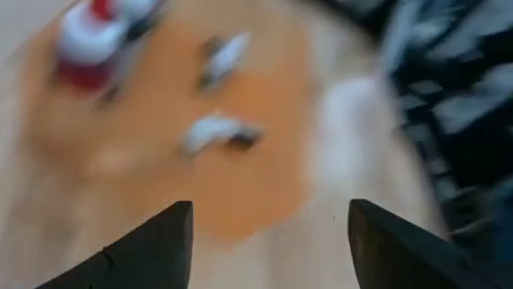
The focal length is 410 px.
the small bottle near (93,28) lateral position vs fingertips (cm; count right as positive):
-8
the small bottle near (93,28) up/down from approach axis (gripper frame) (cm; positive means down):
-4
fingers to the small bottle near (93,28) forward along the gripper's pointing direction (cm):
11
